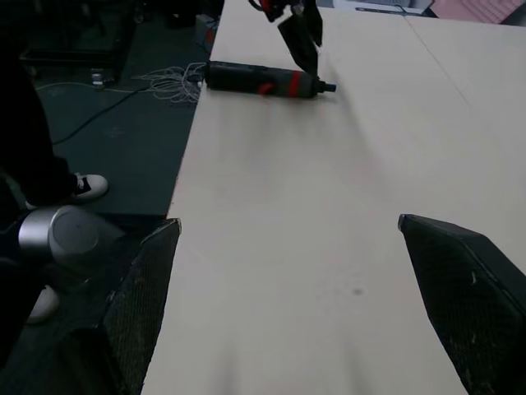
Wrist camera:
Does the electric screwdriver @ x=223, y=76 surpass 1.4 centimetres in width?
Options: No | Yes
Yes
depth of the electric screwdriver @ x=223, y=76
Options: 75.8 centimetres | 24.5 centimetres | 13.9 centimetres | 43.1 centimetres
43.1 centimetres
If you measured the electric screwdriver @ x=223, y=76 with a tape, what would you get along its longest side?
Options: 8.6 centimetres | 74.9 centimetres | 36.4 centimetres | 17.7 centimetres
17.7 centimetres
